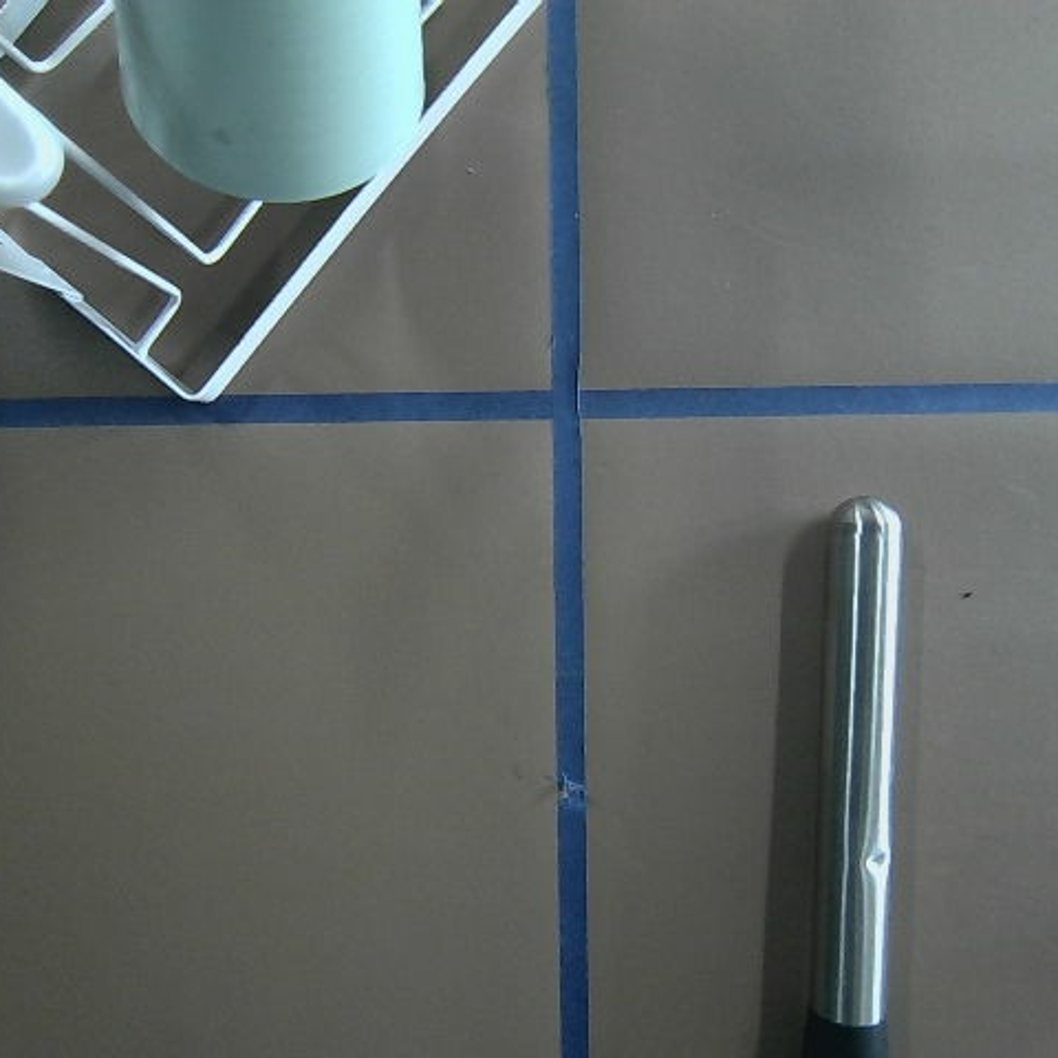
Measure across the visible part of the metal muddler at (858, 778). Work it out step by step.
Physical size: about 2.2 cm
Opposite edges: (822, 777), (890, 779)
Size in the image = sqrt((890 - 822)^2 + (779 - 777)^2) = 68 px
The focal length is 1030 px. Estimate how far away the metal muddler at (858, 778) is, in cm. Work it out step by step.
Distance from the camera = focal length * physical size / size in the image = 1030 * 2.2 / 68 = 33.3 cm
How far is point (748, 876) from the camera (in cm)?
35.4
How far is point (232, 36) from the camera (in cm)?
21.5
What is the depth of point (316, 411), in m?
0.34
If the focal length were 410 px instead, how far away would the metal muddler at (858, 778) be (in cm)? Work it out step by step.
Distance from the camera = focal length * physical size / size in the image = 410 * 2.2 / 68 = 13.3 cm
